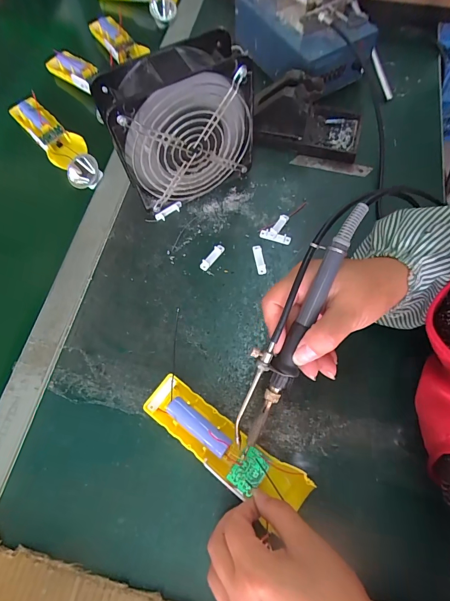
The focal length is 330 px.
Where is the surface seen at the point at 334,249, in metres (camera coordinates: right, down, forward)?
(0.077, -0.036, 0.235)

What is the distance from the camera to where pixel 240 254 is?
0.40 meters

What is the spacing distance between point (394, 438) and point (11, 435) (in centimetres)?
36.9

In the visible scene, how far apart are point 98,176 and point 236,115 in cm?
20.8

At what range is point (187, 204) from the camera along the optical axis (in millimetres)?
425

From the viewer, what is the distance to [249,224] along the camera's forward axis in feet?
1.35

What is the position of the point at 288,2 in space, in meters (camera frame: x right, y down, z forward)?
(0.088, -0.412, 0.460)

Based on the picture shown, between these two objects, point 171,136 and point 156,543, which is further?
point 171,136

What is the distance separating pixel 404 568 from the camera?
0.841 ft

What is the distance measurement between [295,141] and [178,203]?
0.584ft

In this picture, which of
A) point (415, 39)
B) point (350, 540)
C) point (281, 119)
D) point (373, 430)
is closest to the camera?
point (350, 540)

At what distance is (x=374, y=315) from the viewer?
0.25 metres

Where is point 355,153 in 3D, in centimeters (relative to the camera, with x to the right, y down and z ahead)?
(16.8, -18.9, 42.8)

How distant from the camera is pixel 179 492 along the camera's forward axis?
0.30m

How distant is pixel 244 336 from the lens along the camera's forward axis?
13.92 inches

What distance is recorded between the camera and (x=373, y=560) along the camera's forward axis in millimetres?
261

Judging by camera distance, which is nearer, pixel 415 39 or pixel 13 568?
pixel 13 568

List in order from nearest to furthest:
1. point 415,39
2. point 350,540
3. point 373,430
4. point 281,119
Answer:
point 350,540
point 373,430
point 281,119
point 415,39

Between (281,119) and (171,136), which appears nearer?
(171,136)

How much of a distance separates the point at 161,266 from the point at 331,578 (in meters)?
0.32

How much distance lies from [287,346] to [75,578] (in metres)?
0.26

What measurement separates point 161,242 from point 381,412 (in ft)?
0.99

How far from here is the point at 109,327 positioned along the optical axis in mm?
367
